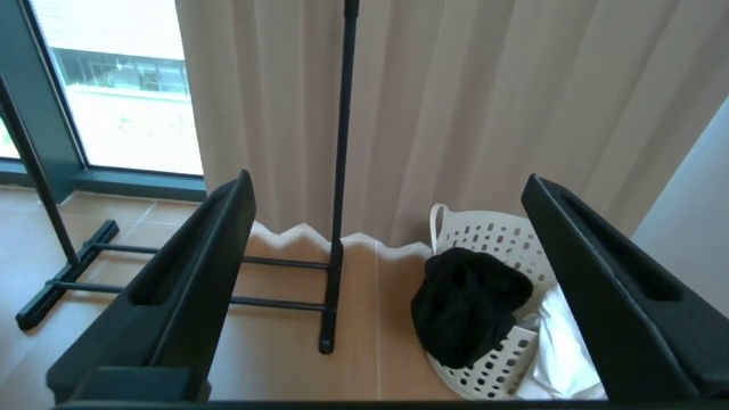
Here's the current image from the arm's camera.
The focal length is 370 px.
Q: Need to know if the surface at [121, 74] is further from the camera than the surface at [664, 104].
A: Yes.
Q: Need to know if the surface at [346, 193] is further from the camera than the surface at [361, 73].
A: Yes.
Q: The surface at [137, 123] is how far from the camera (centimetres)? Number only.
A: 136
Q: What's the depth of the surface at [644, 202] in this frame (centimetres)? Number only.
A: 120
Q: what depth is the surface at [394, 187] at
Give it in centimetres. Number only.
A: 120
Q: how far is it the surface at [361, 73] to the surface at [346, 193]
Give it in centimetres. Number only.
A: 38
